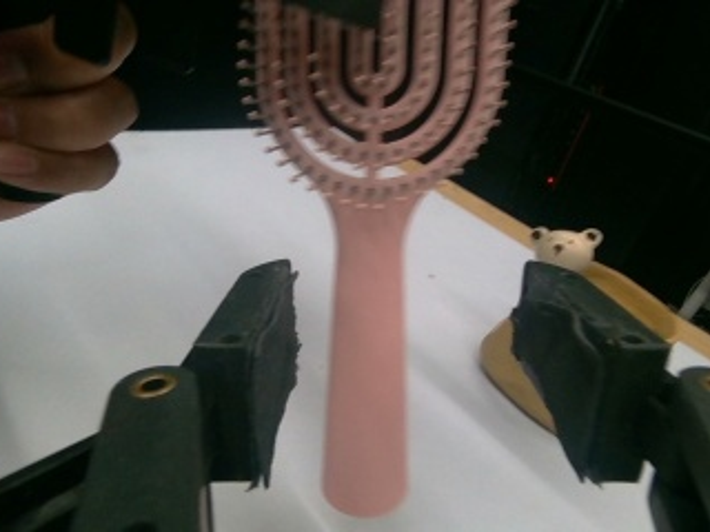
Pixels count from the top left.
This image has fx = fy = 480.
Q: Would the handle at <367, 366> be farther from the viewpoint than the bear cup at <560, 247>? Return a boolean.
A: False
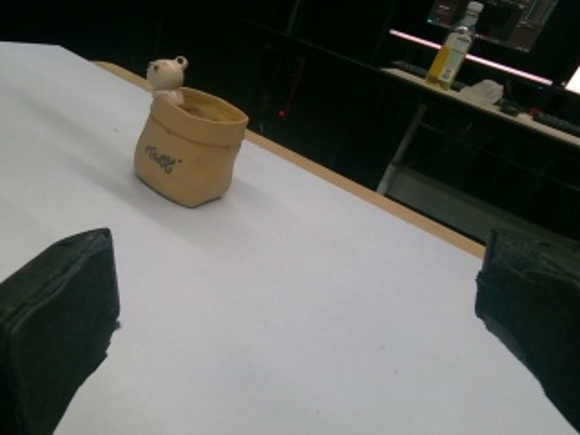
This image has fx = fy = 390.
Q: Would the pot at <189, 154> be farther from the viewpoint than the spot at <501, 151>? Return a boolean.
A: False
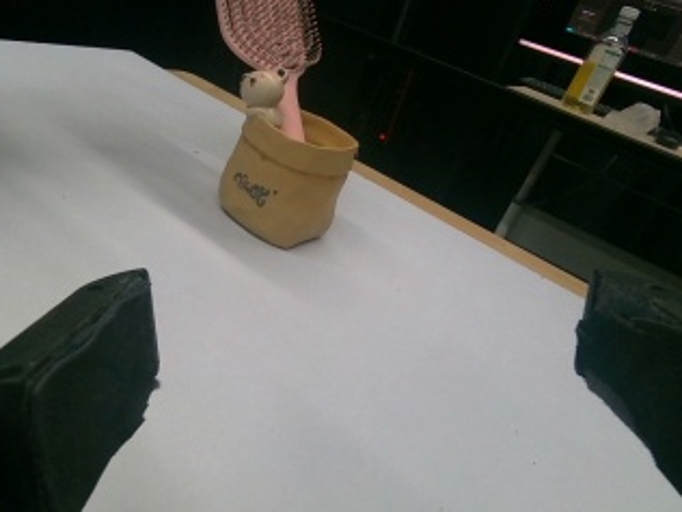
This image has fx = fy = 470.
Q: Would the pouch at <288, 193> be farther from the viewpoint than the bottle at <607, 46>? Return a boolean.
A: False
